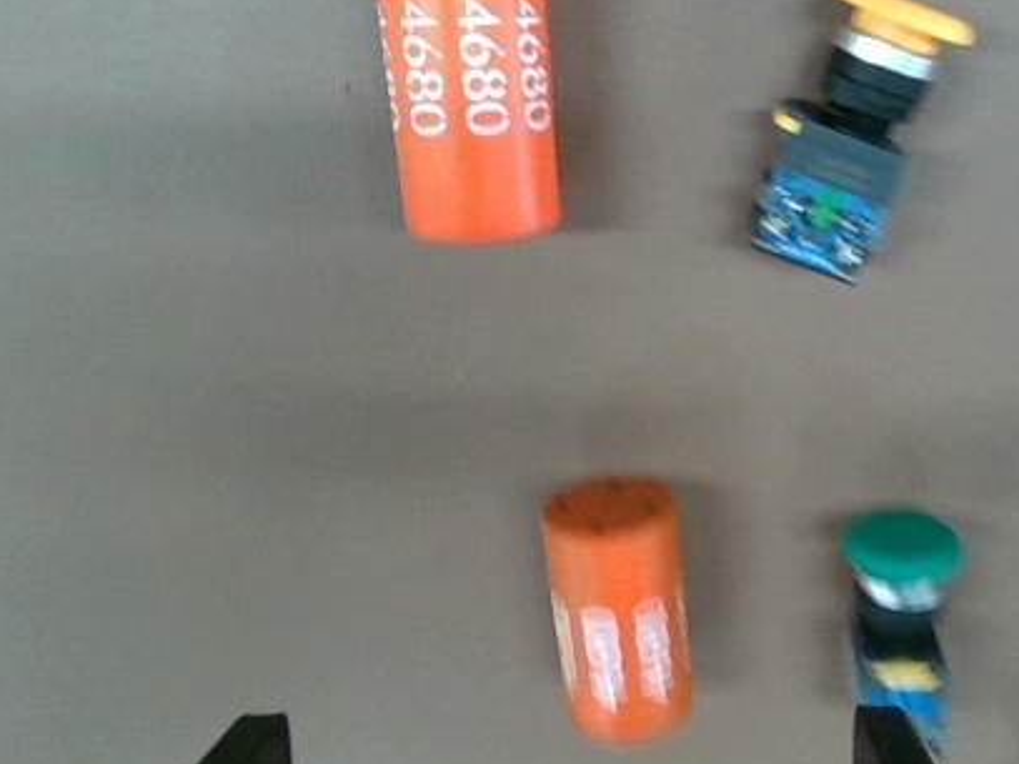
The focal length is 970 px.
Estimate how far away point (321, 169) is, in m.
0.316
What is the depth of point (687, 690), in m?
0.337
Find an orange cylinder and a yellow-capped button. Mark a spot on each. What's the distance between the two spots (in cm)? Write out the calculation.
Orange cylinder: pixel (461, 3), depth ~ 25.7 cm
Yellow-capped button: pixel (895, 18), depth ~ 25.4 cm
Difference in the image plane ~ 11.4 cm
Depth difference = 25.7 - 25.4 = 0.3 cm
Total distance = sqrt(difference in the image plane**2 + depth difference**2) = sqrt(11.4**2 + 0.3**2) = 11.4 cm
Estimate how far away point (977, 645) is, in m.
0.354
